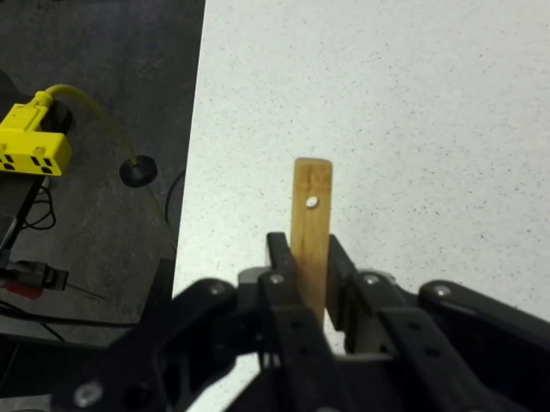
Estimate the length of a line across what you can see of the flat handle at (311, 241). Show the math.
Actual span ≈ 1.3 cm
Opposite edges: (290, 240), (329, 242)
Apparent span = √((329 - 290)² + (242 - 240)²) = 39 px
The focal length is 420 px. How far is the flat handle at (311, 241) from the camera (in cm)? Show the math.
Depth = focal length × actual span / apparent span = 420 × 1.3 / 39 = 14.0 cm
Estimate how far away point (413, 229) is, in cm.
34.8
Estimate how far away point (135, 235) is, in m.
1.297
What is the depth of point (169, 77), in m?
1.539
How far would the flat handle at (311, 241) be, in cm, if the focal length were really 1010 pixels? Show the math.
Depth = focal length × actual span / apparent span = 1010 × 1.3 / 39 = 33.7 cm
